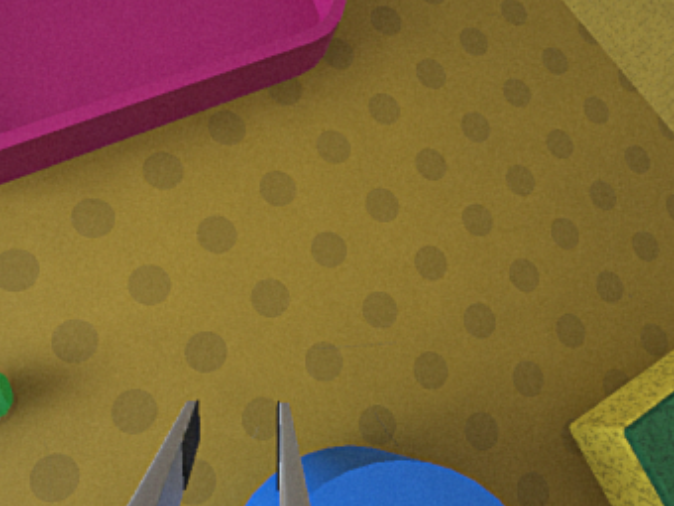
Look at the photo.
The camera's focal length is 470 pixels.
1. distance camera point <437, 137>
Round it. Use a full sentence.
The camera's distance to point <437, 137> comes out to 26 centimeters.
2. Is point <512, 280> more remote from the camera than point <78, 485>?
yes
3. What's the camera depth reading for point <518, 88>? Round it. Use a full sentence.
From the lens, point <518, 88> is about 29 centimeters away.
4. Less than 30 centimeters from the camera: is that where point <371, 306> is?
yes
